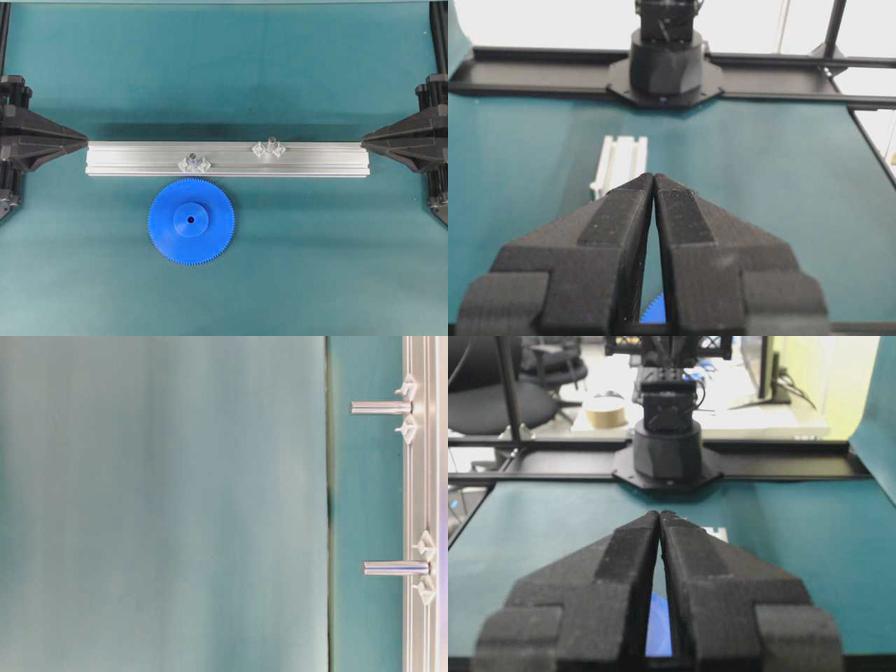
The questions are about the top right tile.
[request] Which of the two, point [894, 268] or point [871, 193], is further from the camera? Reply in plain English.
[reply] Between point [894, 268] and point [871, 193], the object deeper in the scene is point [871, 193].
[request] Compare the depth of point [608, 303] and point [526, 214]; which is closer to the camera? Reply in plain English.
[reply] For point [608, 303] versus point [526, 214], closer to the camera is point [608, 303].
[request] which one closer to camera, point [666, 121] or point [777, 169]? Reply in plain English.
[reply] Between point [777, 169] and point [666, 121], the nearer to the camera turns out to be point [777, 169].
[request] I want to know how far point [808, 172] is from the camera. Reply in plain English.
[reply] The range from the camera to point [808, 172] is 57.1 cm.
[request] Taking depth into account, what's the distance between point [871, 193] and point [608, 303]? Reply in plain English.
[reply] The actual distance between point [871, 193] and point [608, 303] is close to 52.4 cm.
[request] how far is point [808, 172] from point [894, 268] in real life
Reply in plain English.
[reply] The distance of point [894, 268] from point [808, 172] is about 16.4 cm.
